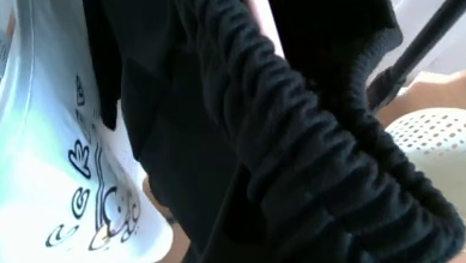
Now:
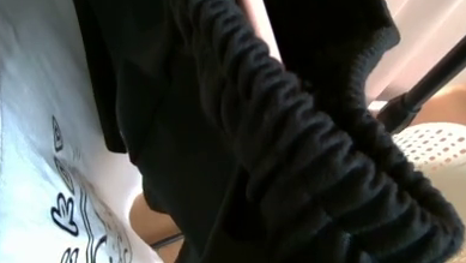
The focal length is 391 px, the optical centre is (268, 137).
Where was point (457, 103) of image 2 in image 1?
[465, 90]
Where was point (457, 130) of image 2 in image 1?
[463, 115]
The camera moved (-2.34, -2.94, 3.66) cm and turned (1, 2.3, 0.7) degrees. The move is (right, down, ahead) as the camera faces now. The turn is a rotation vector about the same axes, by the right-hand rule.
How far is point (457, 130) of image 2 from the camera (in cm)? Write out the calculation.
Same point in image 1: (463, 115)
Lens distortion: small
Without the rotation = (463, 115) rotated by (-1, -2.3, -0.7) degrees = (443, 120)
Parallax in x = 443 - 457 = -14 px
Pixels from centre = 443 - 268 = 175 px
Depth = (focal length * move right - pixels from centre * move ahead) / parallax = (391 * (-2.34) - 175 * 3.66) / (-14) = (-914.94 - 640.5) / (-14) = -1555.44 / (-14) = 111.1 cm
